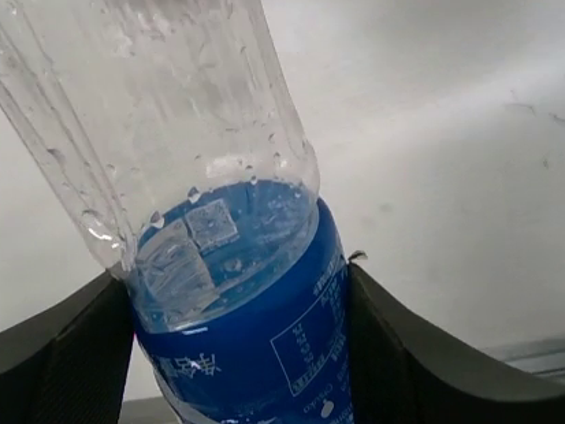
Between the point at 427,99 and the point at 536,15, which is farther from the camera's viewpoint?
the point at 427,99

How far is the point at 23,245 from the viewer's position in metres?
0.507

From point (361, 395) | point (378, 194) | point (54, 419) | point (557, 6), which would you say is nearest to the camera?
point (54, 419)

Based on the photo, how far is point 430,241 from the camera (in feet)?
1.163

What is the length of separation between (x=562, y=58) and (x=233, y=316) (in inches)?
11.00

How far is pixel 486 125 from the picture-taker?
328mm

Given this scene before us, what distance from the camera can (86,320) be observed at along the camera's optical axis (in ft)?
0.332

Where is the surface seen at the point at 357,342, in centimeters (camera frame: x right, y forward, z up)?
(1.6, 11.7, -2.8)

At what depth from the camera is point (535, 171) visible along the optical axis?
322mm

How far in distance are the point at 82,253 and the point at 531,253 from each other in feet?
1.196

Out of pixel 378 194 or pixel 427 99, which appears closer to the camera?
pixel 427 99

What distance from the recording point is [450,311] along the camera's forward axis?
357mm

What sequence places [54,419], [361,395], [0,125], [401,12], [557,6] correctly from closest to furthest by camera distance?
[54,419] → [361,395] → [557,6] → [401,12] → [0,125]

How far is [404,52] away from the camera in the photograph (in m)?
0.339

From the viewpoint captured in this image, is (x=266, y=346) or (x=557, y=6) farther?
(x=557, y=6)

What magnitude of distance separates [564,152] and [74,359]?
304 mm

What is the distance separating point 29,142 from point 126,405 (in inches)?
10.05

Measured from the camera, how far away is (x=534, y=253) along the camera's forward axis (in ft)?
1.085

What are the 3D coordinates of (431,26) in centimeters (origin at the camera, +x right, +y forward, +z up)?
(9.1, 33.0, 11.3)

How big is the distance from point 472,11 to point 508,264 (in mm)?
155

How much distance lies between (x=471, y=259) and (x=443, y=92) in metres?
0.107

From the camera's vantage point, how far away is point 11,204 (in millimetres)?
503

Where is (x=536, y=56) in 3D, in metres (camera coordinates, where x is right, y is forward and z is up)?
(0.146, 0.311, 0.089)
